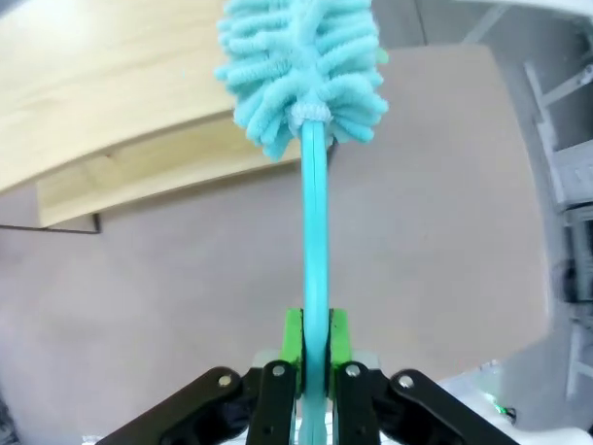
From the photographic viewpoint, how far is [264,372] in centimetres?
10.2

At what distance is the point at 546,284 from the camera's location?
1.824 feet

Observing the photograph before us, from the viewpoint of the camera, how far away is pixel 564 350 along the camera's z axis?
129.4 cm

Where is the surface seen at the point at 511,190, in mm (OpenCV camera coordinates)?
(397, -59, 561)

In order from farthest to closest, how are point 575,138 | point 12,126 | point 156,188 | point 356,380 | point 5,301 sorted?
point 575,138 > point 5,301 > point 156,188 > point 12,126 > point 356,380

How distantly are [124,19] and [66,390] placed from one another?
67.4cm

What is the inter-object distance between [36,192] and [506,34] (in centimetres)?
206.4

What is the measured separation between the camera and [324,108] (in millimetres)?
139

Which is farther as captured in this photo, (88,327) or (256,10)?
(88,327)

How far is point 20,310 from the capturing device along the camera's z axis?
0.546 meters

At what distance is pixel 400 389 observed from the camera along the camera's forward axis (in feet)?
0.307

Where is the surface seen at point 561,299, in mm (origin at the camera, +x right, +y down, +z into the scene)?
(1285, 369, 1328)

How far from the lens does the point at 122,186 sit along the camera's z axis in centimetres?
39.6

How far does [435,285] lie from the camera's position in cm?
55.5

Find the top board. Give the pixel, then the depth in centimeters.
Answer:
[110, 83], 21.6 centimeters

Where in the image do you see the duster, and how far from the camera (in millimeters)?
(302, 64), 139 millimeters

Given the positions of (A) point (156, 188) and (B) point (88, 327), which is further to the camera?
(B) point (88, 327)

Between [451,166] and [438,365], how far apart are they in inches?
13.77

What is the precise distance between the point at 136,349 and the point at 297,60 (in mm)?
576
